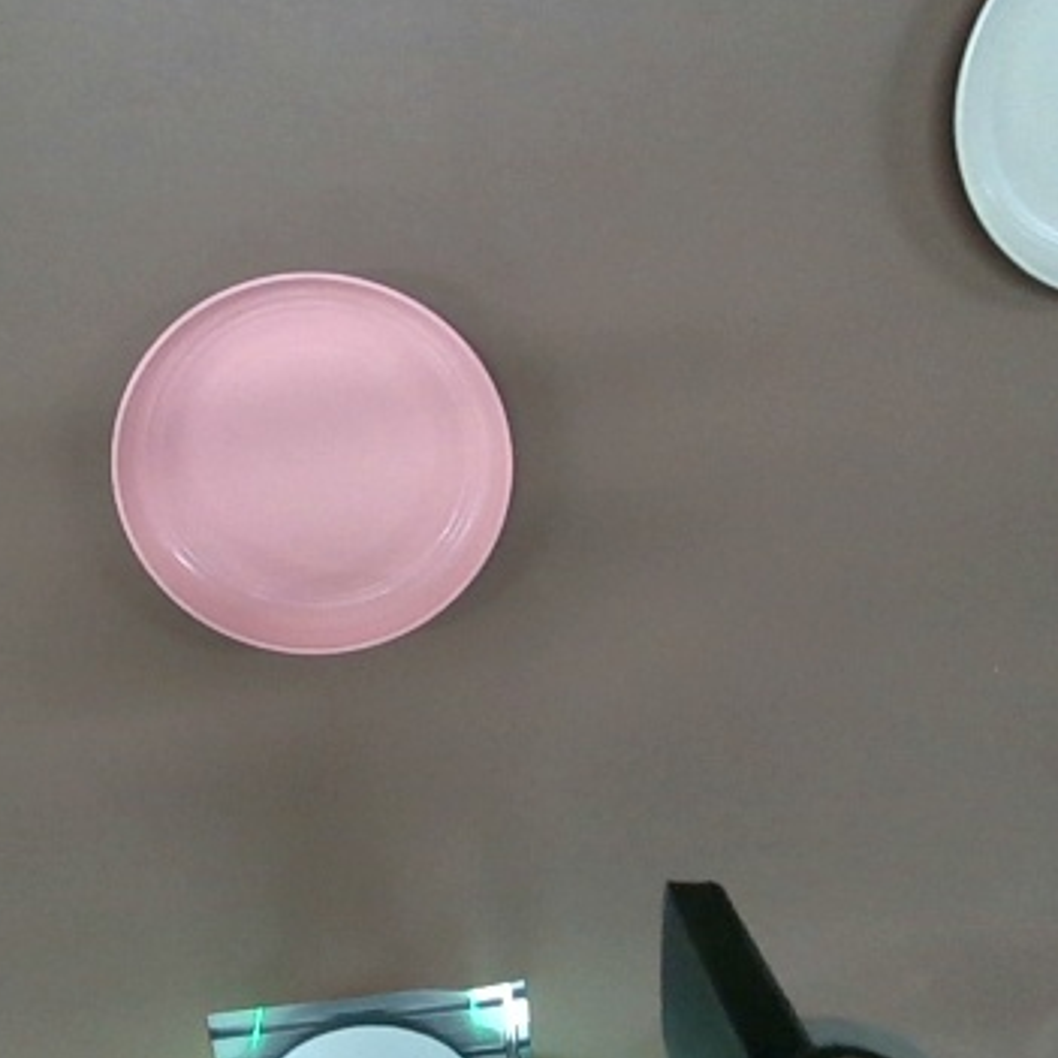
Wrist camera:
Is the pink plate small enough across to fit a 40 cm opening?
Yes.

